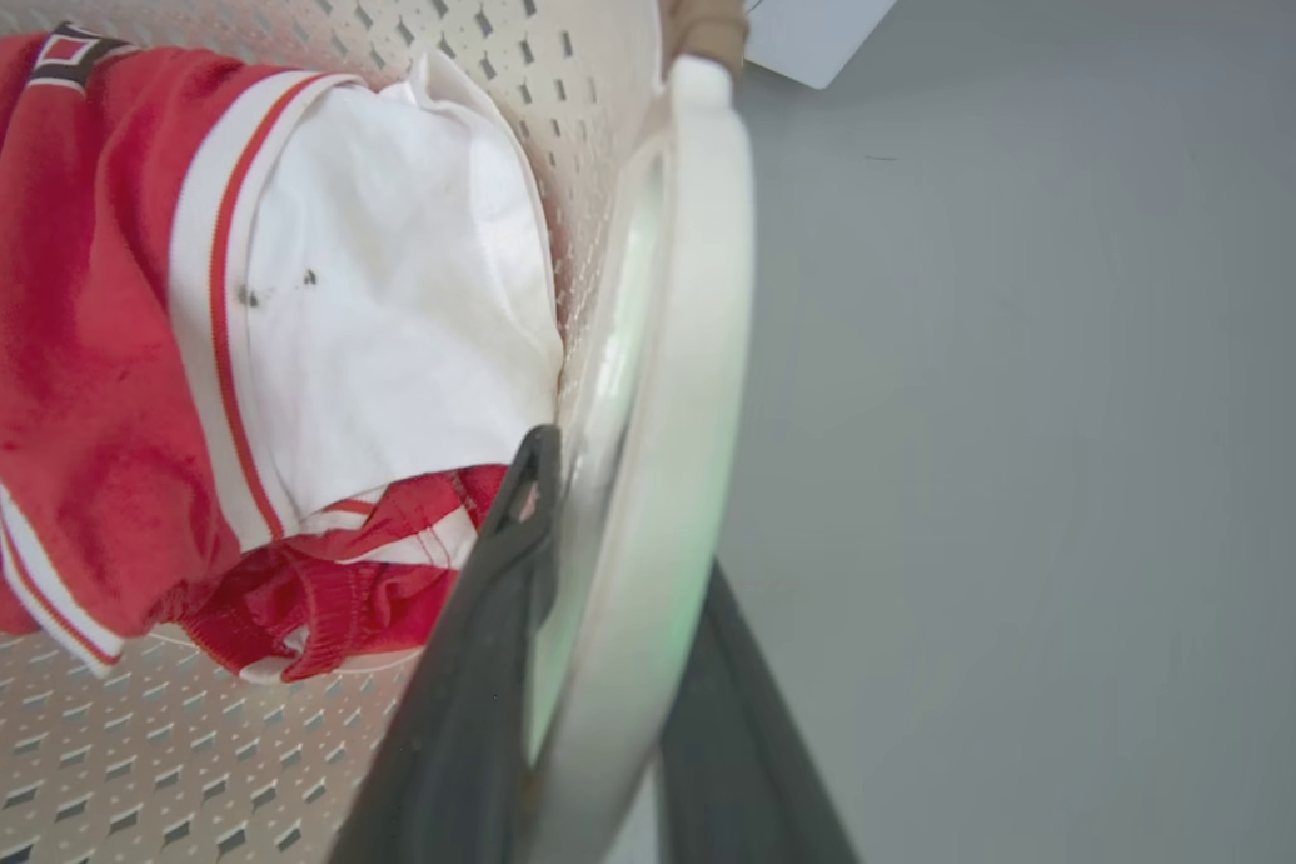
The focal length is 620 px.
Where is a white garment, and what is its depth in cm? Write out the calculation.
Pixel: (397, 293)
Opposite edges: (328, 92), (439, 470)
Apparent span = √((439 − 328)² + (470 − 92)²) = 394 px
Real span ≈ 10.5 cm
Depth = focal length × real span / apparent span = 620 × 10.5 / 394 = 16.5 cm
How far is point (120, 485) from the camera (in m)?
0.132
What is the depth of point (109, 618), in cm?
12.6
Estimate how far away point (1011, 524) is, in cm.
36.0
